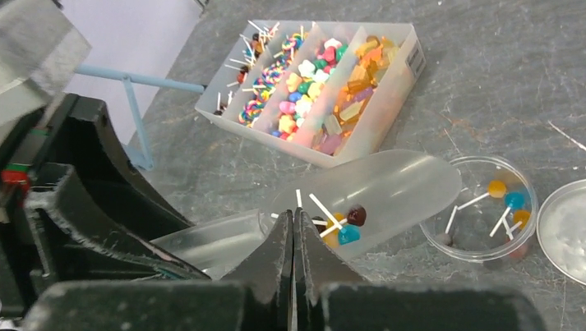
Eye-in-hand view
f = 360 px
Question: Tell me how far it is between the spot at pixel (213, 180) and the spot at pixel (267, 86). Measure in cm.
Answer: 15.8

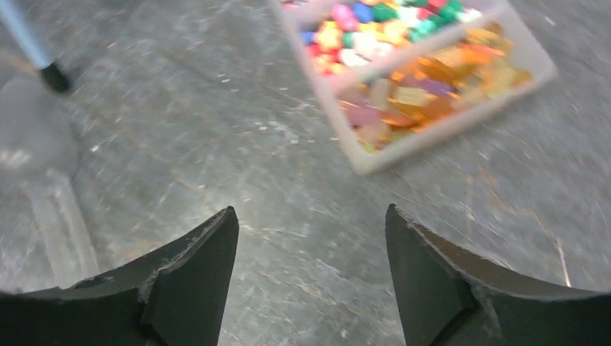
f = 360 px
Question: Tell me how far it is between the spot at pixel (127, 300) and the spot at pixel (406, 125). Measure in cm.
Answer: 26.7

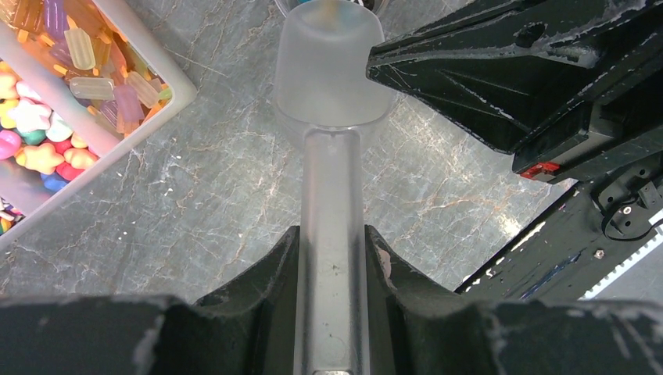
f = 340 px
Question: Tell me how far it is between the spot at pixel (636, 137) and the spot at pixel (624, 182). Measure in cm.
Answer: 31.2

